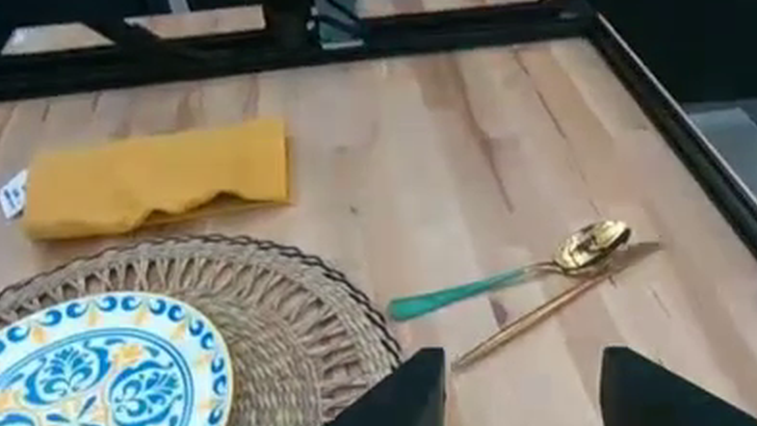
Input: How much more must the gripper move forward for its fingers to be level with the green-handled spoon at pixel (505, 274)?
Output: 37.0 cm.
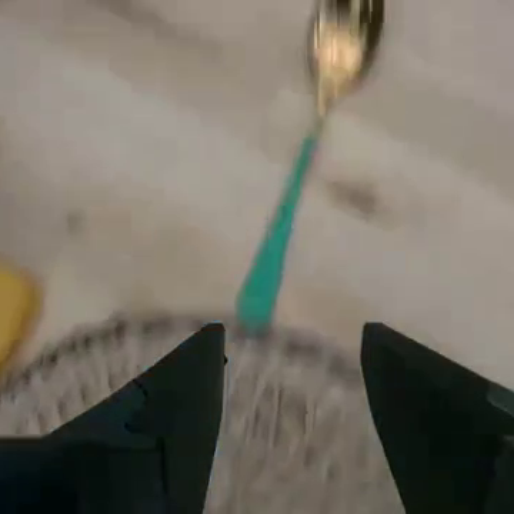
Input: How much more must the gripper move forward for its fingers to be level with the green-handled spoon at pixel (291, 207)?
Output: 16.2 cm.
